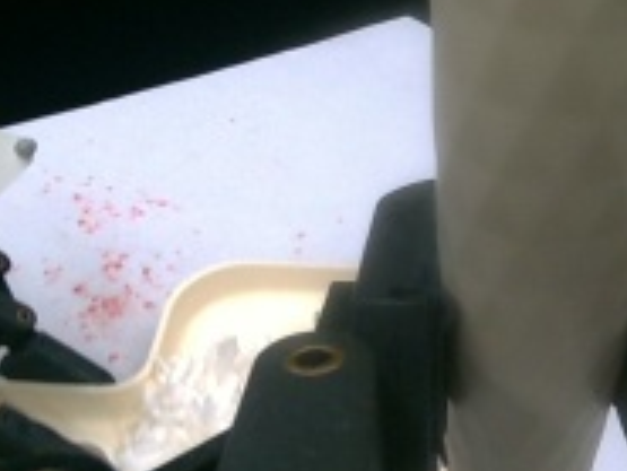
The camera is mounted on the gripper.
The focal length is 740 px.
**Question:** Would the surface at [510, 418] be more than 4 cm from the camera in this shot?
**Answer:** Yes.

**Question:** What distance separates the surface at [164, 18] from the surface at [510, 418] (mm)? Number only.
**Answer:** 1205

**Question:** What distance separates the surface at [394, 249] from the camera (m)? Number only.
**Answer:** 0.09

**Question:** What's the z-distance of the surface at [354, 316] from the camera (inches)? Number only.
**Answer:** 3

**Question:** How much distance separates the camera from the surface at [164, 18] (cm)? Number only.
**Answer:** 121

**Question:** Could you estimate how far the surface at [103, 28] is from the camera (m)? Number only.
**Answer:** 1.16

